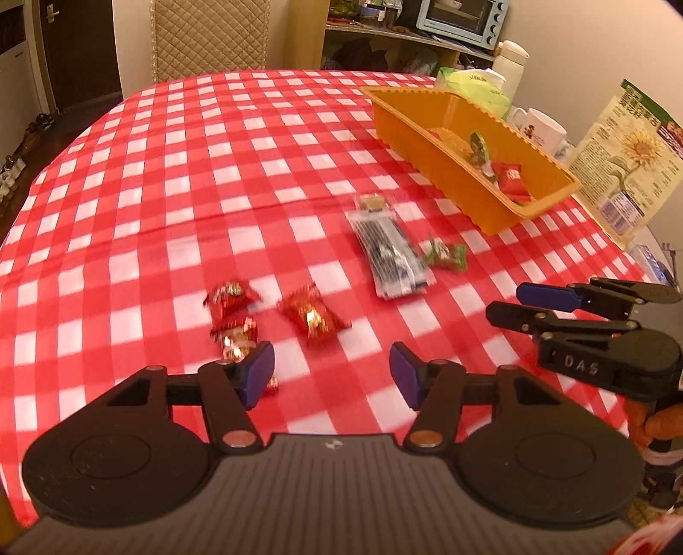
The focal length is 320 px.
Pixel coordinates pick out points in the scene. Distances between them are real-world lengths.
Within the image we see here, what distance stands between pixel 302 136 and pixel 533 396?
397 millimetres

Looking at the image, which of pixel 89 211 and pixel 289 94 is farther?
pixel 289 94

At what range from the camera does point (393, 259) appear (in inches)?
10.02

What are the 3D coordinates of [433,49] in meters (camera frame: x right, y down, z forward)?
(0.438, -0.956, 1.089)

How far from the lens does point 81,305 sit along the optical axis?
0.660 ft

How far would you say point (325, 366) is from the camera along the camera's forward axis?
0.212m

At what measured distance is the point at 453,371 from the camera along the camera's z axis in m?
0.091

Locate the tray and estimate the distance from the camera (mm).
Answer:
[477,192], 297 mm

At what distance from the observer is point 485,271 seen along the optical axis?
0.290 m

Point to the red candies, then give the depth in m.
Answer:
(314, 320), 0.211 m

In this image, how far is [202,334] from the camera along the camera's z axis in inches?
8.31

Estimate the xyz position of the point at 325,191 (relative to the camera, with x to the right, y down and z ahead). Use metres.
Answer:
(-0.008, -0.082, 0.324)

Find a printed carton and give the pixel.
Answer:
(627,162)

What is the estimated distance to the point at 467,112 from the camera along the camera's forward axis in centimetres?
44.6

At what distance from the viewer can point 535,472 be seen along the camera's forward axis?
0.138ft

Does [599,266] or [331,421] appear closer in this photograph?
[331,421]

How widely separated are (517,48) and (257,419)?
752 millimetres

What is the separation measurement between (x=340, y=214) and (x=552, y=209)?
338mm

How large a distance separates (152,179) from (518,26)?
1.558 meters

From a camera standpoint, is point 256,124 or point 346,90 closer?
point 256,124
